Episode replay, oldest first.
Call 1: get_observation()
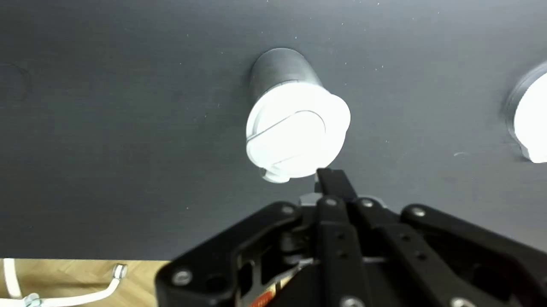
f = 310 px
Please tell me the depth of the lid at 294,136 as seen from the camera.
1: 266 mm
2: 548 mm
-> 1
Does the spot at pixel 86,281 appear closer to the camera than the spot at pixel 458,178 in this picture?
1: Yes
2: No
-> 2
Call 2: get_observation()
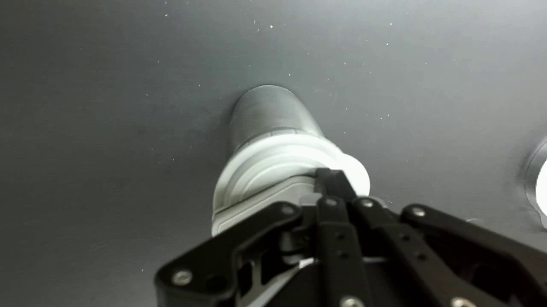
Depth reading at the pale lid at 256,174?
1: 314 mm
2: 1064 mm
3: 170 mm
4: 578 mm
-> 3
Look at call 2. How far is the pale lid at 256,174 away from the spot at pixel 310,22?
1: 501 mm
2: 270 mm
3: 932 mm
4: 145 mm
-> 2
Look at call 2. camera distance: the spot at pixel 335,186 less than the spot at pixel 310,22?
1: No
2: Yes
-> 2
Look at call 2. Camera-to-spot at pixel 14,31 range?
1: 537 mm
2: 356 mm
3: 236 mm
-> 2
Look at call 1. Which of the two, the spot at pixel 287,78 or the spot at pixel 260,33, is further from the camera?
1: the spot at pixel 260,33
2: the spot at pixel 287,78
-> 1
